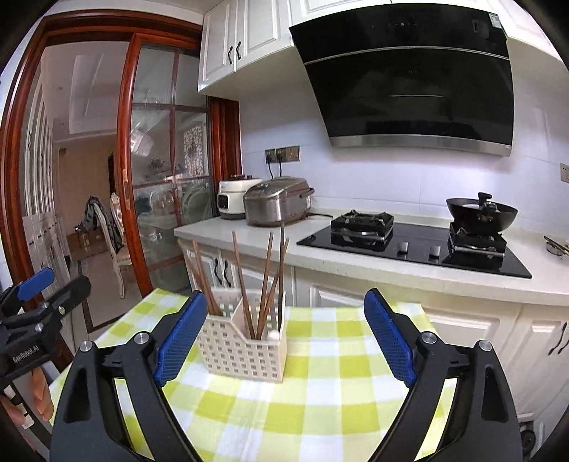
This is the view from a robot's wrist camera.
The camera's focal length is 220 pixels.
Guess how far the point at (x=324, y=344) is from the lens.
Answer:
40.3 cm.
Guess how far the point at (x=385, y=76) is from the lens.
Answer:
62.6 cm.
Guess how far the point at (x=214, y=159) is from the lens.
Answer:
143.0 cm.
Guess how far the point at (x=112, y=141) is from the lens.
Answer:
346.3 cm.
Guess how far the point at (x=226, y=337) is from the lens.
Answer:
29.2 cm.
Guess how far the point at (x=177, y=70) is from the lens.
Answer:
103.0 cm.
